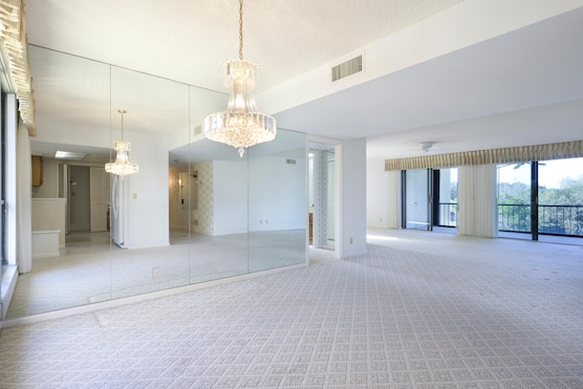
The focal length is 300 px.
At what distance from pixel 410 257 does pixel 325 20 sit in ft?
16.4

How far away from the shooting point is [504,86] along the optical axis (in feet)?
11.4

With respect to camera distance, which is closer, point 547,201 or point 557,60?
point 557,60

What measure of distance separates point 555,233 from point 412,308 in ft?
28.3

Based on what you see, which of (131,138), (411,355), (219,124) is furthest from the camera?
(131,138)

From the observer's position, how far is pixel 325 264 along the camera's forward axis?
5541 mm

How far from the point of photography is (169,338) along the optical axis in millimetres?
2539

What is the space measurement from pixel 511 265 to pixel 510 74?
3805 mm

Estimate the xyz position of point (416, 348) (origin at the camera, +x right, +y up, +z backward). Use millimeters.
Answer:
(1022, -1266, -2424)

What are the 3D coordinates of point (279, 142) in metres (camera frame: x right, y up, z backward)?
(-0.23, 0.96, -5.53)

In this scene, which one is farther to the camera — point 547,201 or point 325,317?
point 547,201

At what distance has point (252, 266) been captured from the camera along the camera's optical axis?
4.78 meters

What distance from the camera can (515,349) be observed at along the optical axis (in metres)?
2.42

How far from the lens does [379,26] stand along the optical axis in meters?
2.86

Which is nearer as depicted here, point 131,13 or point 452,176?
point 131,13

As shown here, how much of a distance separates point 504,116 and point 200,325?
6219 mm

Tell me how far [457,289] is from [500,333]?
52.9 inches

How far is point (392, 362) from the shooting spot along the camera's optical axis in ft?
7.25

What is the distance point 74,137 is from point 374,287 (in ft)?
13.7

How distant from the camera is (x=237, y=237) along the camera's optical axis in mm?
5080

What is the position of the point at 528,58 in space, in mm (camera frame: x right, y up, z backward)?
(2118, 1212, -2779)

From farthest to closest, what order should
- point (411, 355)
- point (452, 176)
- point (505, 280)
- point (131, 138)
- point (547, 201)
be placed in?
point (452, 176), point (547, 201), point (505, 280), point (131, 138), point (411, 355)

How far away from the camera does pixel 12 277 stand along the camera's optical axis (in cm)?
320
